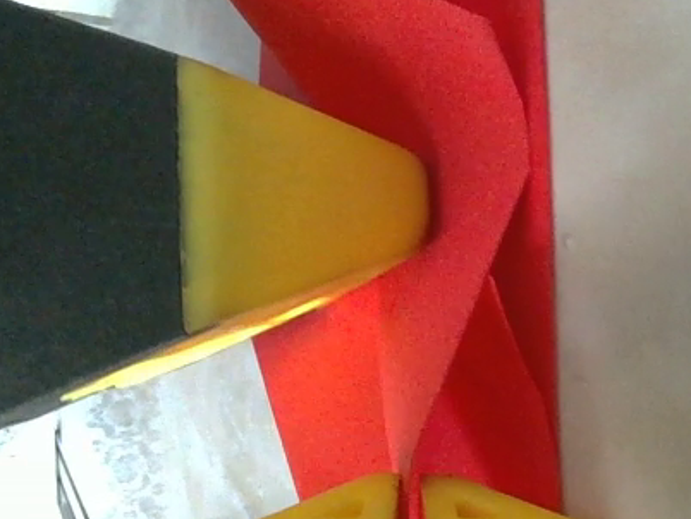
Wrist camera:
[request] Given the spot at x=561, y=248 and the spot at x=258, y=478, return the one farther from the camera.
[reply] the spot at x=258, y=478
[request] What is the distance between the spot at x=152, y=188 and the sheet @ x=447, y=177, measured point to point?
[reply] 4.1 cm
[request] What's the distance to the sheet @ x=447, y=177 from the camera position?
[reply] 9.9 cm
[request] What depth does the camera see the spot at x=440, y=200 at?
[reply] 10.1 cm
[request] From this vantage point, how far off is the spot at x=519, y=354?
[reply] 8.8 cm
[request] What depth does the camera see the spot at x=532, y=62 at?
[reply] 8.4 cm
